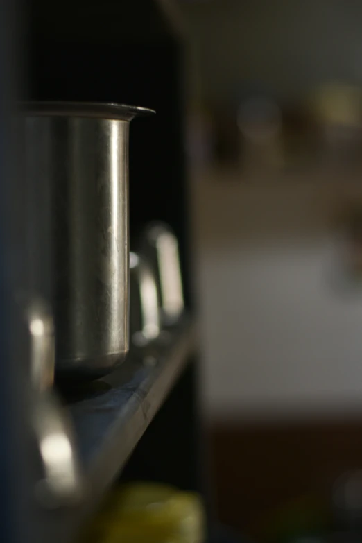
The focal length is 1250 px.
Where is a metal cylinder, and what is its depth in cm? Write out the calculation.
Location: (87, 227)
Edge pixels: (78, 105), (95, 375)
Size in the image = √((95 − 78)² + (375 − 105)²) = 271 px
Actual size ≈ 13.5 cm
Depth = focal length × actual size / size in the image = 1250 × 13.5 / 271 = 62.3 cm
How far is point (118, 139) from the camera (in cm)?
64.2
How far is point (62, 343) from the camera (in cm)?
62.0
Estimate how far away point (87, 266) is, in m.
0.62
